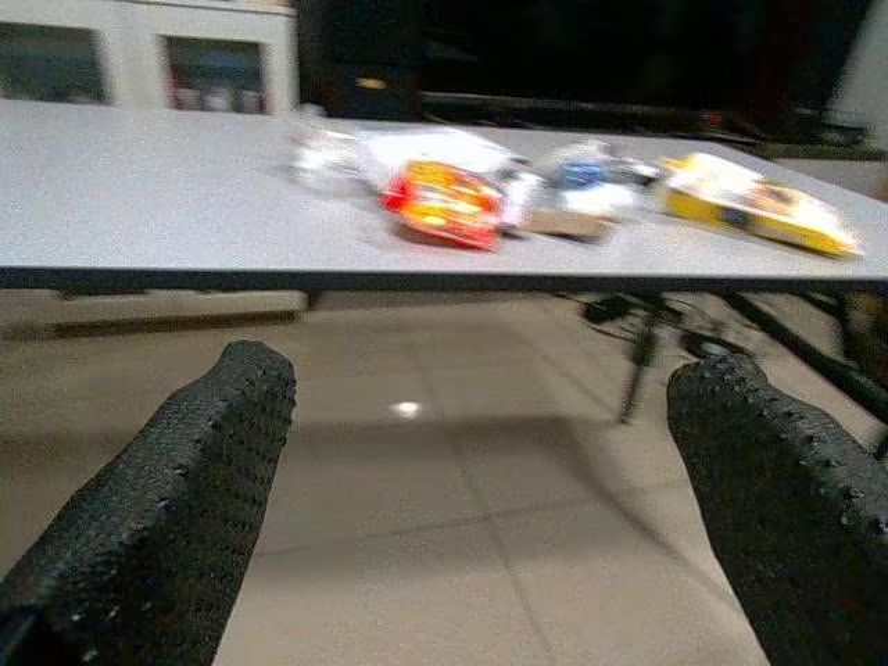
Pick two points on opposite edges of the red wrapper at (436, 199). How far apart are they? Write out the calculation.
Physical size: about 10.9 cm
Edges: (386, 184), (499, 218)
Size in the image = sqrt((499 - 386)^2 + (218 - 184)^2) = 118 px
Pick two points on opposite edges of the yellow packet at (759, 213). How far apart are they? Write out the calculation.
Physical size: about 6.0 cm
Edges: (754, 234), (768, 179)
Size in the image = sqrt((768 - 754)^2 + (234 - 179)^2) = 57 px
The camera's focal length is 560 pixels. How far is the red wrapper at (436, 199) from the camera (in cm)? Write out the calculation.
Depth = focal length * physical size / size in the image = 560 * 10.9 / 118 = 51.7 cm
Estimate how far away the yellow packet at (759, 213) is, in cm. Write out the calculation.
Depth = focal length * physical size / size in the image = 560 * 6.0 / 57 = 58.9 cm
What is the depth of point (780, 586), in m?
0.07
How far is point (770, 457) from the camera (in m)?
0.07
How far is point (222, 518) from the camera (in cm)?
7.4
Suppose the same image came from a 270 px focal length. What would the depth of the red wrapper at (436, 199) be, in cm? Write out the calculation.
Depth = focal length * physical size / size in the image = 270 * 10.9 / 118 = 24.9 cm
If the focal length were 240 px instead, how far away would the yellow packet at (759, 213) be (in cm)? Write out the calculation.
Depth = focal length * physical size / size in the image = 240 * 6.0 / 57 = 25.3 cm
